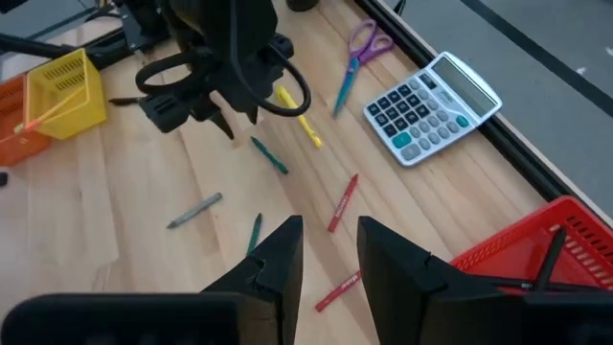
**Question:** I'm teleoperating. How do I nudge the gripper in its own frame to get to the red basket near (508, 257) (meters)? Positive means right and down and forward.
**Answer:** [+0.220, +0.153, +0.197]

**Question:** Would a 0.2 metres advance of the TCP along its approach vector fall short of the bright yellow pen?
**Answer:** Yes

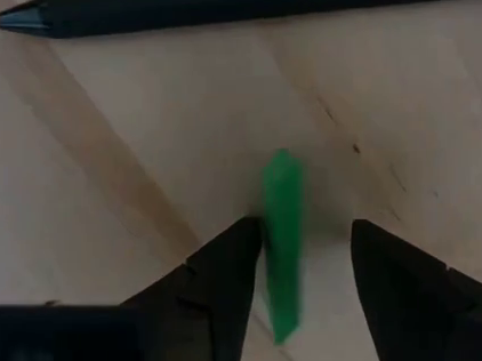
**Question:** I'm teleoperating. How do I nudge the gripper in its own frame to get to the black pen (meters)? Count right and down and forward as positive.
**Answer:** [-0.039, -0.063, -0.004]

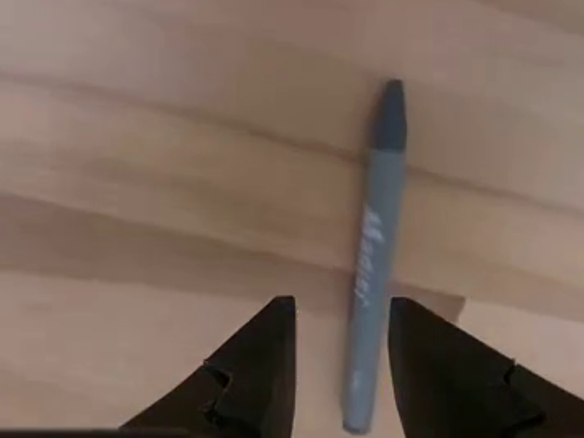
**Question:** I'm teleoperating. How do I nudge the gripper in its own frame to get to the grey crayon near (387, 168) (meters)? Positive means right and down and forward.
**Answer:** [+0.010, -0.026, +0.019]

